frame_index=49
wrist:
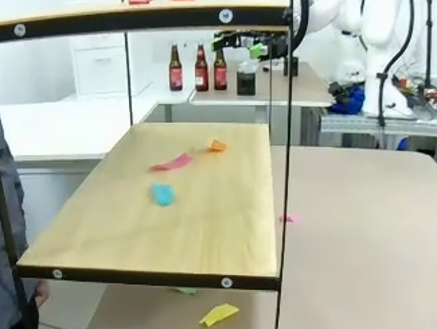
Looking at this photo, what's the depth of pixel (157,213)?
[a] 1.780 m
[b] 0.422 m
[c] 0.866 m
b
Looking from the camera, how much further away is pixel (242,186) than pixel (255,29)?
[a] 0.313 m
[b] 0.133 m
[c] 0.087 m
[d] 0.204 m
d
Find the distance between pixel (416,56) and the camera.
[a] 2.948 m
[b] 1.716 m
a
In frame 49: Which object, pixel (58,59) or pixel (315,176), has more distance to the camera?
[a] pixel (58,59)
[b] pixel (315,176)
a
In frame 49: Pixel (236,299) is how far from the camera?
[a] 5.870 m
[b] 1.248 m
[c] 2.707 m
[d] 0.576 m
d
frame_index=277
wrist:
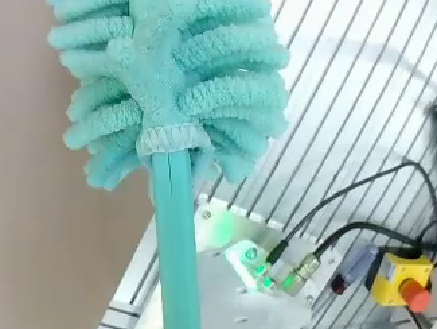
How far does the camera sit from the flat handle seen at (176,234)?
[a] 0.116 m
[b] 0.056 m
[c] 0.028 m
a
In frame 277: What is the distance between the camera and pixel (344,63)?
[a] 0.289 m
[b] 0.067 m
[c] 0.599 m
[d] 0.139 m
c
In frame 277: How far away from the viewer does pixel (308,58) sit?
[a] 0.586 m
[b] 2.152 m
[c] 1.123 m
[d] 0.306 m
a
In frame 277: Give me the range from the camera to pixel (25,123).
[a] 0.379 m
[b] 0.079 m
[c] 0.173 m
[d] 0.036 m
a
